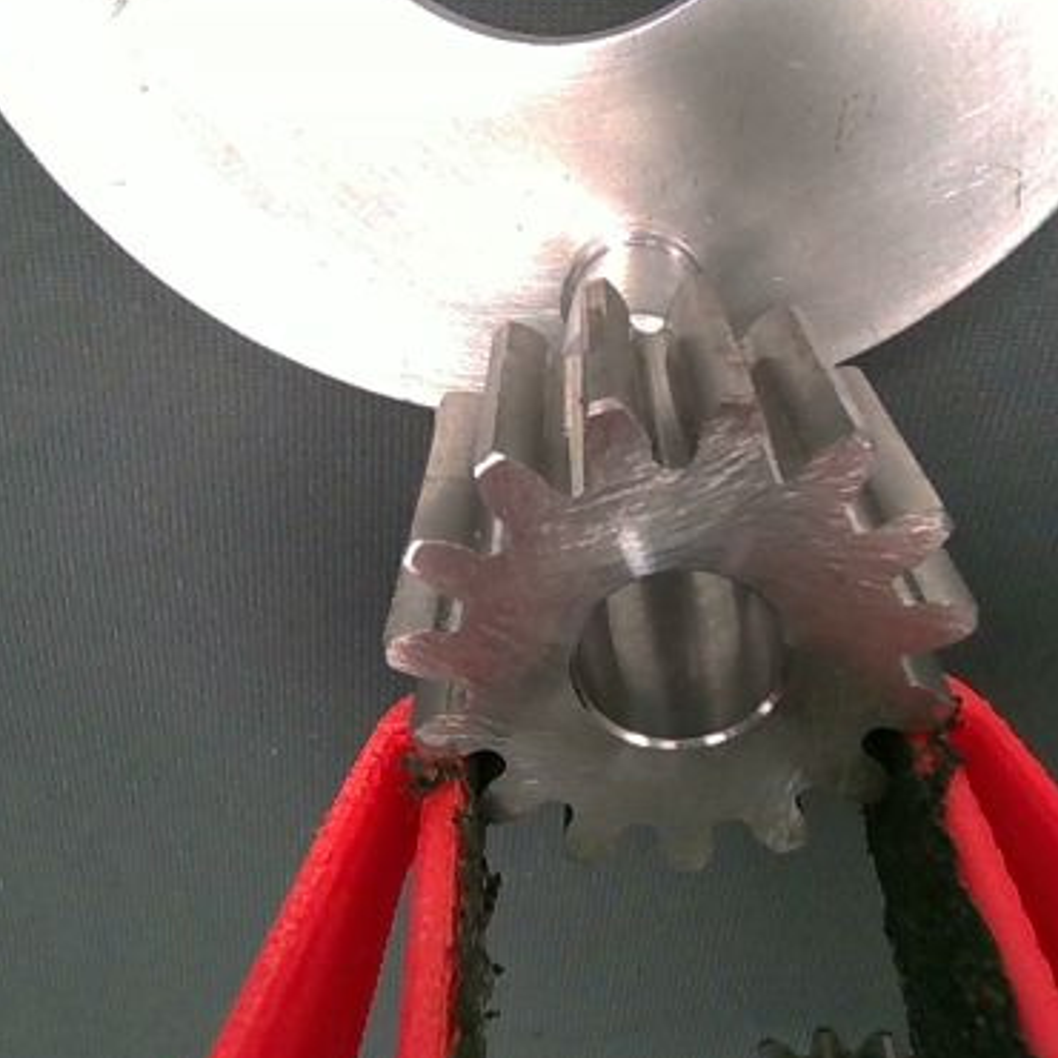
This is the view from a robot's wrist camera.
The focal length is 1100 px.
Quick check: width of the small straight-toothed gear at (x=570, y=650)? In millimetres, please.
41 millimetres

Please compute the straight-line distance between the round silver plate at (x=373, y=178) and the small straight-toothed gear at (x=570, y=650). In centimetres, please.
6.4 centimetres

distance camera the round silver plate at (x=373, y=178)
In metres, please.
0.119 metres

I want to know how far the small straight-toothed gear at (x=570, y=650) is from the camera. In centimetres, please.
7.5 centimetres

